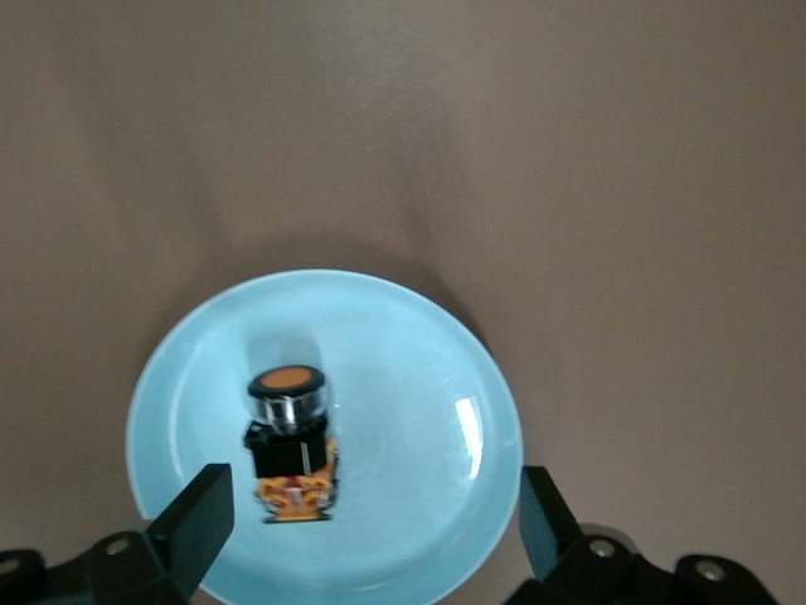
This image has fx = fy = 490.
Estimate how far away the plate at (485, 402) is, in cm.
22.8
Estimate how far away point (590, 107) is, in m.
0.218
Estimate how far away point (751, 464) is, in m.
0.258
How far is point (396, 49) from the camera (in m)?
0.212
